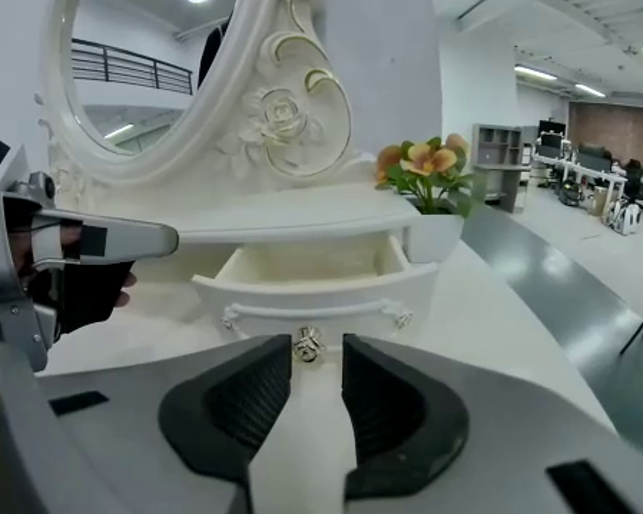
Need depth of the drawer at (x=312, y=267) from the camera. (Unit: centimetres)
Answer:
about 20.9 cm
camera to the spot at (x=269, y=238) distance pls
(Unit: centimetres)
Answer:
about 17.2 cm
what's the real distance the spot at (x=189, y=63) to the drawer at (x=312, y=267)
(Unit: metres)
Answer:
about 5.129 m
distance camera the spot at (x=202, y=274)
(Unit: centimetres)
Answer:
about 28.8 cm
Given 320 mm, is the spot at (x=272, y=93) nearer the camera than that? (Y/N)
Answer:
Y
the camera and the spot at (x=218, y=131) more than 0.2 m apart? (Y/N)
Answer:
Y
